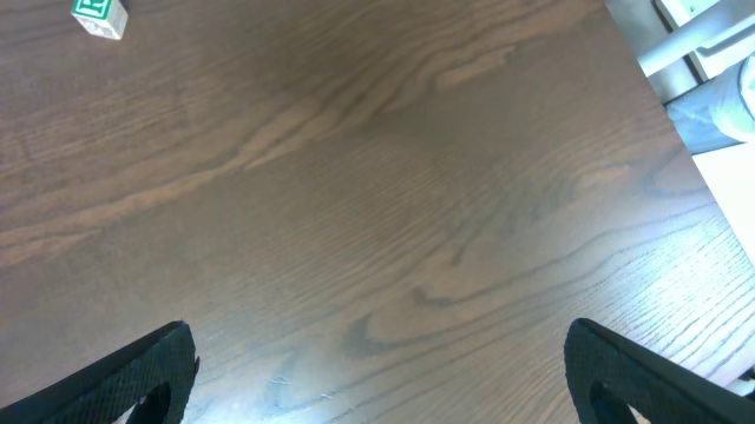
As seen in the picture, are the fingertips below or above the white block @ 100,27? below
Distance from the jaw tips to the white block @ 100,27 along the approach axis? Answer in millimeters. ~325mm
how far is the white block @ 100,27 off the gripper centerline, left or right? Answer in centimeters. left: 26.1cm
